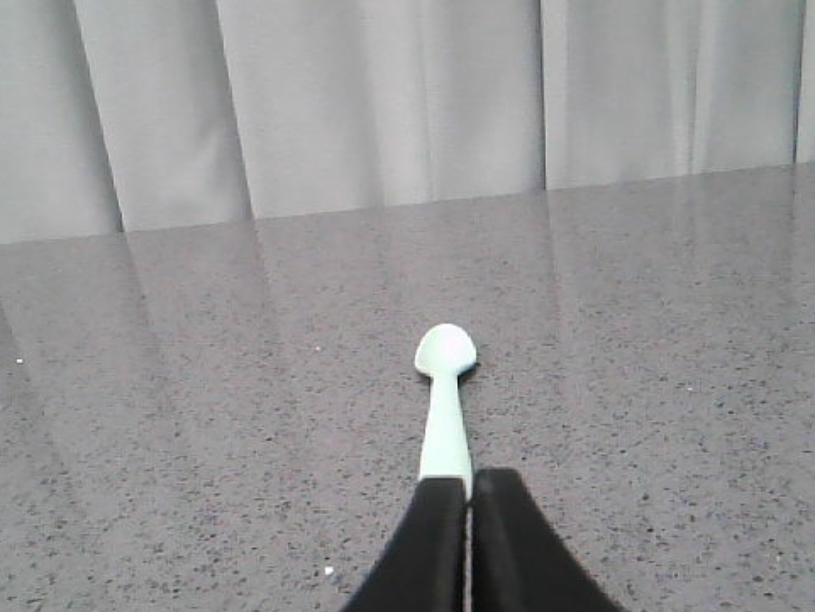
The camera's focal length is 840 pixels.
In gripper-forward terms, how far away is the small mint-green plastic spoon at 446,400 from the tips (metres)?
0.245 metres
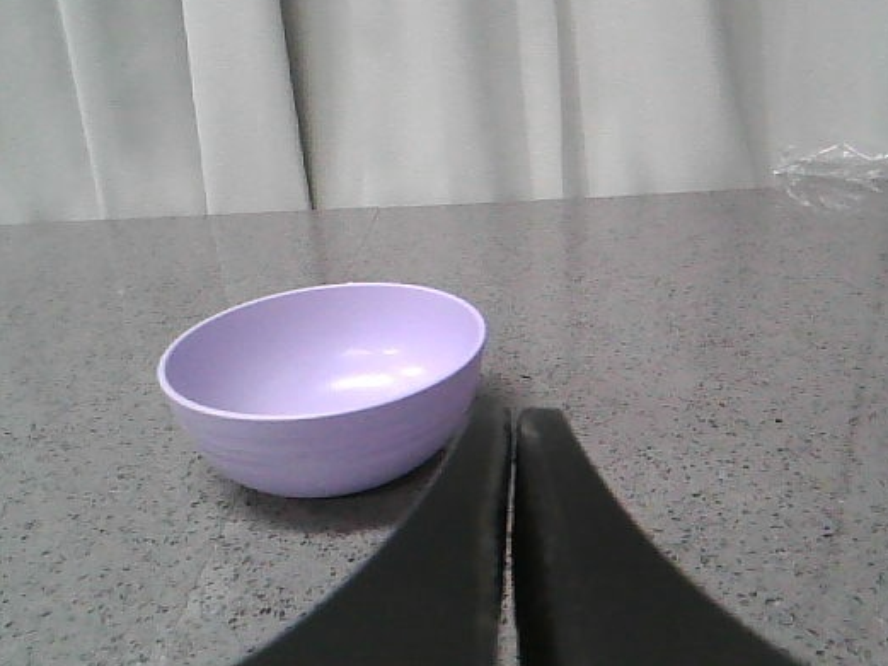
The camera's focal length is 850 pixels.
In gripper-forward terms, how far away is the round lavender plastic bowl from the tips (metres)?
0.256 metres
